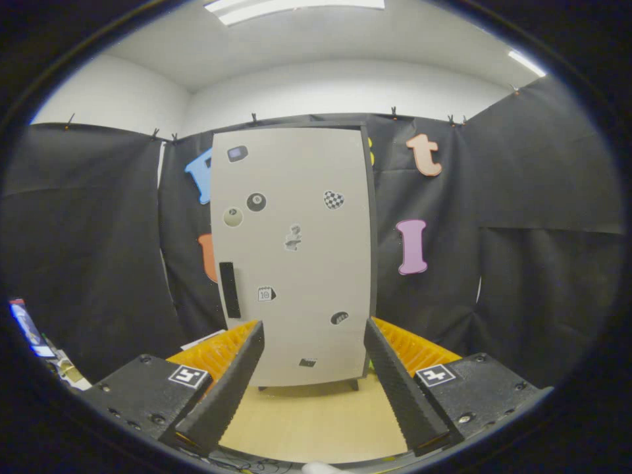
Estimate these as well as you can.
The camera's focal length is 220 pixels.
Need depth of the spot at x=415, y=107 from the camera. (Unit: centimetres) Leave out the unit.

106.7

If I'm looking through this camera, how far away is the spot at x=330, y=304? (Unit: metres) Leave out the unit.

0.489

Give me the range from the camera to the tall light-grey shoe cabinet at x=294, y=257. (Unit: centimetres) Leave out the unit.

47.8

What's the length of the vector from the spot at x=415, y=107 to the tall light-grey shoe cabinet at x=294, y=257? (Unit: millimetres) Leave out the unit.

1393

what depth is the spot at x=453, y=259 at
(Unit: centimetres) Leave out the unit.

97.8

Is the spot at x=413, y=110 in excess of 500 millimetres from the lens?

Yep

